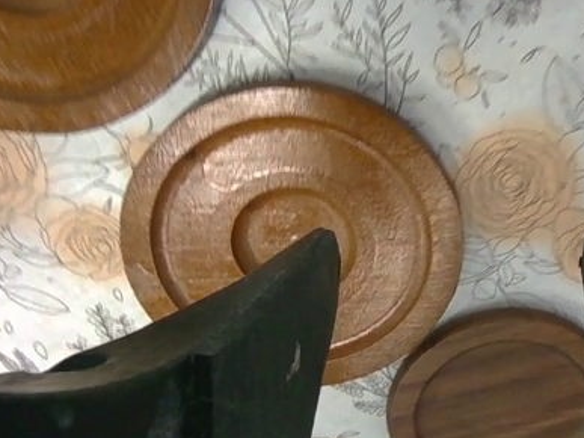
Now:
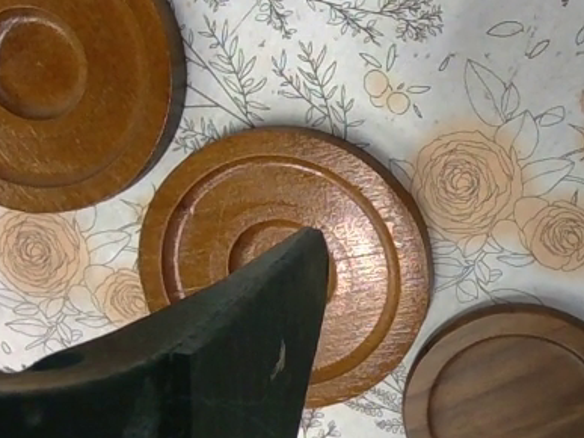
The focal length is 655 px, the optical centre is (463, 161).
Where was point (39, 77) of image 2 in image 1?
out of view
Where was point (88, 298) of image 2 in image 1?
[36, 232]
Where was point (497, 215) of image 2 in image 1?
[537, 221]
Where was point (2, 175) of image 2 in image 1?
out of view
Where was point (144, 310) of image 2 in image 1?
[111, 261]
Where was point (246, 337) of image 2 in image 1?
on the gripper
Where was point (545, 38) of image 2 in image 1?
out of view
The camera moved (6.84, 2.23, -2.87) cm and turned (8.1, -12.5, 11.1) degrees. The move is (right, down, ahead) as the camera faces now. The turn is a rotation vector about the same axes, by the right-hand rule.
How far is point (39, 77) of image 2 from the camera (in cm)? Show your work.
Match in image 1: out of view, so can't triangulate
Depth: about 23.7 cm
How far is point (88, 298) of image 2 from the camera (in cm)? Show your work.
Match in image 1: (36, 232)
Lens distortion: small
Corrected for the turn = (36, 232) rotated by (-8.1, 12.5, -11.1) degrees = (234, 378)
Parallax in x = 234 - 88 = 146 px
Pixels from centre = 234 - 463 = -229 px
Depth = (focal length * move right - pixels from centre * move ahead) / parallax = (655 * 6.84 - (-229) * (-2.87)) / 146 = (4480.2 - 657.23) / 146 = 3822.97 / 146 = 26.2 cm
